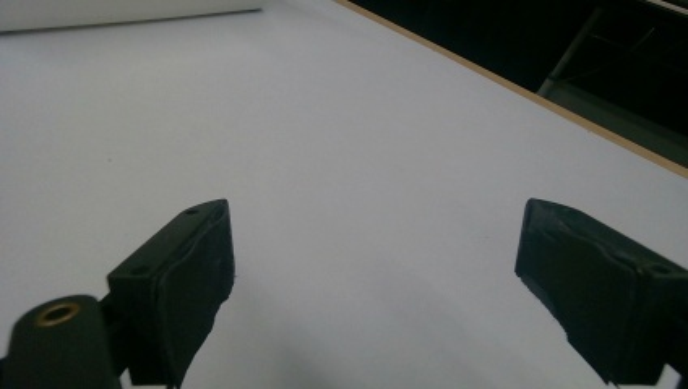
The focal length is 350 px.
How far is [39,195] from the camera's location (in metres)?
0.159

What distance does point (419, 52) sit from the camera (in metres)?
0.429

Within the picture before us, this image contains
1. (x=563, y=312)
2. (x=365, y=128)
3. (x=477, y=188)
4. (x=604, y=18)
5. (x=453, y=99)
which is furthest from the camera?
(x=604, y=18)

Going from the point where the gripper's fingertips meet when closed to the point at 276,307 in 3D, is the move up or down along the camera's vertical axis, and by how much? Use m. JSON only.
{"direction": "down", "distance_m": 0.041}

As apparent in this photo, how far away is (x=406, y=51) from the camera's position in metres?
0.421

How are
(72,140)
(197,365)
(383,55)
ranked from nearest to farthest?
(197,365), (72,140), (383,55)

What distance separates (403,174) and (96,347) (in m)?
0.206

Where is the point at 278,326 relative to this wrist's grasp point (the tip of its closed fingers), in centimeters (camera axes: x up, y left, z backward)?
(-4.7, 3.5, -3.0)

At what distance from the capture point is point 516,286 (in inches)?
7.43

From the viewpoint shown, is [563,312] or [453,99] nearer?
[563,312]

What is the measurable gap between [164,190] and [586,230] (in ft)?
0.581

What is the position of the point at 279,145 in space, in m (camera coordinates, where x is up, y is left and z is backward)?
(0.032, 0.041, -0.228)

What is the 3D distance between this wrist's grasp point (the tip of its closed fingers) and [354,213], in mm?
87

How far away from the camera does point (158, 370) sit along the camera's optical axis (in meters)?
0.062

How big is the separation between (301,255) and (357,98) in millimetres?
176

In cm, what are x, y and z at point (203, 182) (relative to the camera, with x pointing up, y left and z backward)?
(0.6, 7.5, -18.9)

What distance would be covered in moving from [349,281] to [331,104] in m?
0.163

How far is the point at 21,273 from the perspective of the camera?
0.437 feet

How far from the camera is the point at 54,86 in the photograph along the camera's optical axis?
217mm

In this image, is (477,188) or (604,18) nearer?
(477,188)

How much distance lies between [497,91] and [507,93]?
1.4 centimetres

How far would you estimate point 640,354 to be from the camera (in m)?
0.063

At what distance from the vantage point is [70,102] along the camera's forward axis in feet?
0.688

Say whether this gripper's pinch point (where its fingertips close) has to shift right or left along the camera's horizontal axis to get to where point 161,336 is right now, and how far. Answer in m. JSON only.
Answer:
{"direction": "left", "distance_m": 0.040}

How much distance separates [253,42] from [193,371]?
297 mm

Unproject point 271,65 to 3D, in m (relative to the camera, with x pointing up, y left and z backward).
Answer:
(0.113, 0.063, -0.308)

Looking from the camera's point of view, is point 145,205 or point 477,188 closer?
point 145,205
